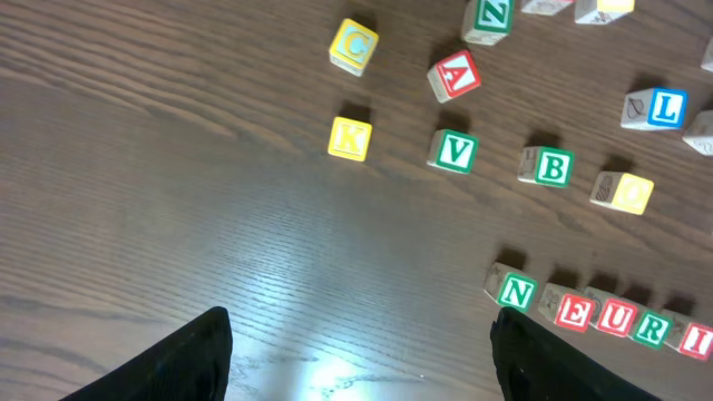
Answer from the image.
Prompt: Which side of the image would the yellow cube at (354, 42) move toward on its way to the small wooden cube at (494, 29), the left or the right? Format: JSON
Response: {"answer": "right"}

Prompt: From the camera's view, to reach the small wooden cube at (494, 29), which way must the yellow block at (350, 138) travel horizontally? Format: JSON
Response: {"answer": "right"}

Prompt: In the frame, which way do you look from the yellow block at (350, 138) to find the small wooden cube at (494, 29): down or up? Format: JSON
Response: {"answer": "up"}

